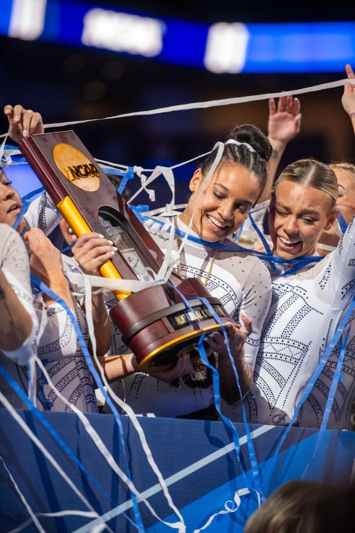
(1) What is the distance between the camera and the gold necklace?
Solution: About 1.88 m.
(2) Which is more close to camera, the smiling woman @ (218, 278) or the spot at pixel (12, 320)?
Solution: The spot at pixel (12, 320).
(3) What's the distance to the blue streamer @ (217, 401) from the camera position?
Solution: About 1.54 m.
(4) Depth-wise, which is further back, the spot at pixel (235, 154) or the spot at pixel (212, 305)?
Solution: The spot at pixel (235, 154).
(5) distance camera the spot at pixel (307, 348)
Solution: About 1.84 m.
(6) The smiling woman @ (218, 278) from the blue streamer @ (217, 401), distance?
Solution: About 0.37 m.
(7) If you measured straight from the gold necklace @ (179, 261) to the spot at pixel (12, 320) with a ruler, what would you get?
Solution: About 0.53 m.
